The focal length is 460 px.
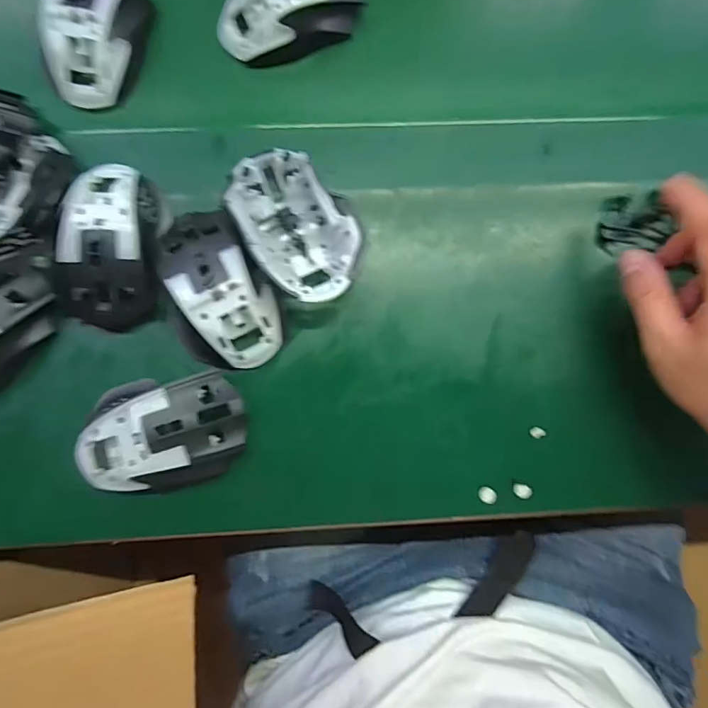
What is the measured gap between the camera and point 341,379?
349 millimetres

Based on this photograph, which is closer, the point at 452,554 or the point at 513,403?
the point at 513,403

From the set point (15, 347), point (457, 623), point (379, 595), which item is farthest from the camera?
point (379, 595)

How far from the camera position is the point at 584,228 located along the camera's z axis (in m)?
0.366

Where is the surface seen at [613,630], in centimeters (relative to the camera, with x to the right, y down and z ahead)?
(22.0, 23.4, 42.2)

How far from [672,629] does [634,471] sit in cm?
18.2

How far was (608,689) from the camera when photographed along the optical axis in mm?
341

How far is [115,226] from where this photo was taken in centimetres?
29.7

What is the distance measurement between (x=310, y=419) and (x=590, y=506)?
0.705 feet

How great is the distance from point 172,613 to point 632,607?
38.3 cm

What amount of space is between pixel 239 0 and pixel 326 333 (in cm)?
25.9

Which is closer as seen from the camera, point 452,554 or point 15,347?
point 15,347

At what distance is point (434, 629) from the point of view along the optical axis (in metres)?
0.343

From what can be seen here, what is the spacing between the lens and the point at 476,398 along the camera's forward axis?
0.353 m

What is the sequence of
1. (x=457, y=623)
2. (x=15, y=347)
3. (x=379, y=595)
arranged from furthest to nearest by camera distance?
1. (x=379, y=595)
2. (x=457, y=623)
3. (x=15, y=347)

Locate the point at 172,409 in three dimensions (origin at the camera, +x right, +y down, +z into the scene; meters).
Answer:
(-0.119, 0.036, 0.301)

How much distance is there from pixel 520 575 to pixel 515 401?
0.158 metres

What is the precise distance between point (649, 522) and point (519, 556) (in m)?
0.146

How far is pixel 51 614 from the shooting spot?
285 mm

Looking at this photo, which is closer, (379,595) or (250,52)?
(250,52)

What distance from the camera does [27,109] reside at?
31.2 centimetres

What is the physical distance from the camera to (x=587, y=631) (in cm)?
38.6

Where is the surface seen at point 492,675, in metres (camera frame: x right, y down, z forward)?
(0.086, 0.201, 0.309)
